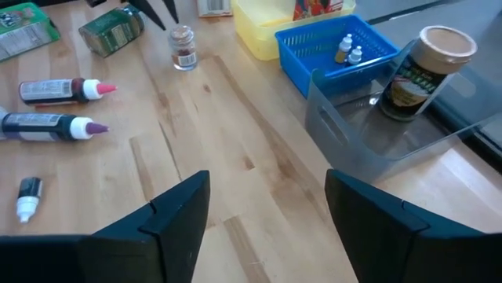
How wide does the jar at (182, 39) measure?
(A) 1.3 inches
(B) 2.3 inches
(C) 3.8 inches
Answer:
A
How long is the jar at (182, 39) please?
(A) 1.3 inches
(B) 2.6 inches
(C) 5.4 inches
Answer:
B
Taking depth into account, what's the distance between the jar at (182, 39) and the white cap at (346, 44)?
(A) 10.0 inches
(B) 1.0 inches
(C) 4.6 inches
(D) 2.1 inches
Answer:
A
